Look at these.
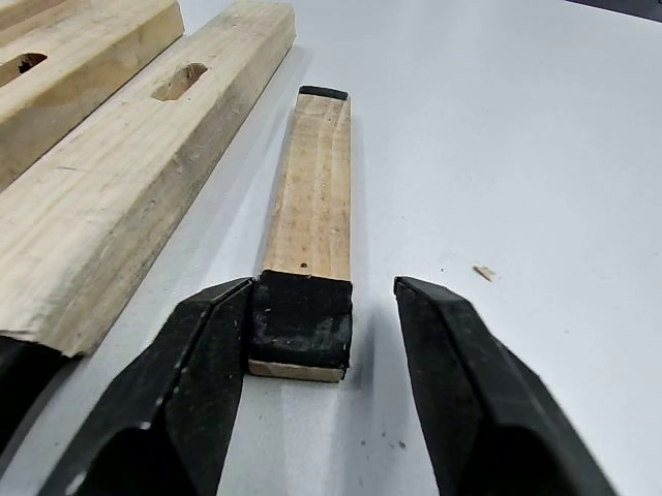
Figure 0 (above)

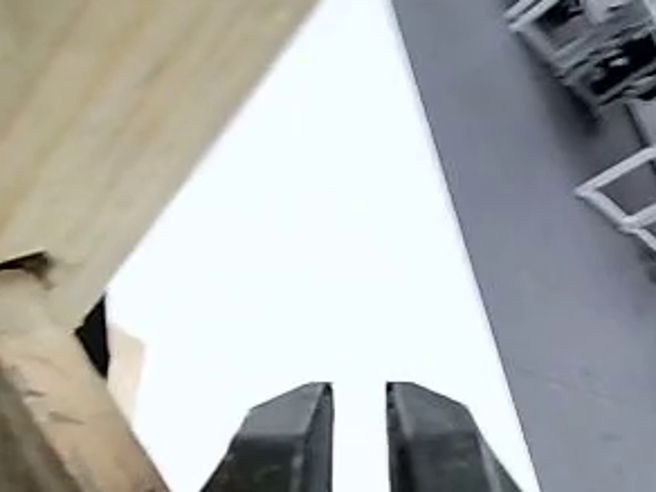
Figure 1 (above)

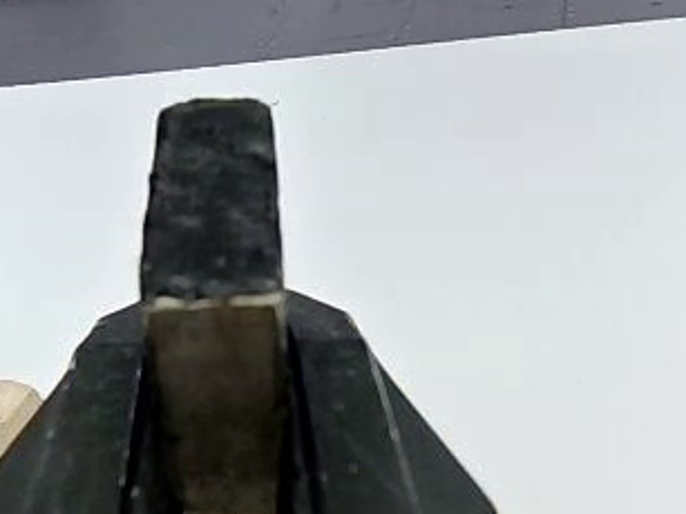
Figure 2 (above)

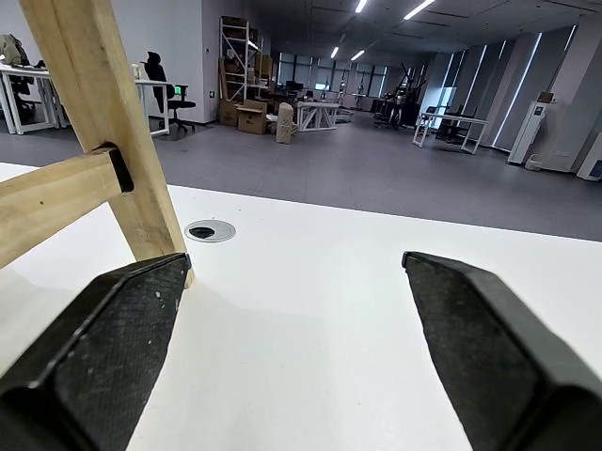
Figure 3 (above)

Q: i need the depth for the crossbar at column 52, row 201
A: 127 millimeters
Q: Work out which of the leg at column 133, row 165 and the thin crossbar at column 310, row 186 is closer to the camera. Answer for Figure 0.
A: The leg
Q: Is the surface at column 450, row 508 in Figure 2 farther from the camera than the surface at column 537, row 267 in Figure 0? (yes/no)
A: No
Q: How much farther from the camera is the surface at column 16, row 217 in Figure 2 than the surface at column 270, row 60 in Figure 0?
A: 190 millimeters
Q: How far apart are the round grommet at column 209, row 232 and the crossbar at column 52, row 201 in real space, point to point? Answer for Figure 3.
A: 209 millimeters
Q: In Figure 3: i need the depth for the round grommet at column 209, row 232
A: 336 millimeters
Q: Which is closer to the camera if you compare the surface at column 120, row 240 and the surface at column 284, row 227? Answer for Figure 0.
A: The surface at column 120, row 240
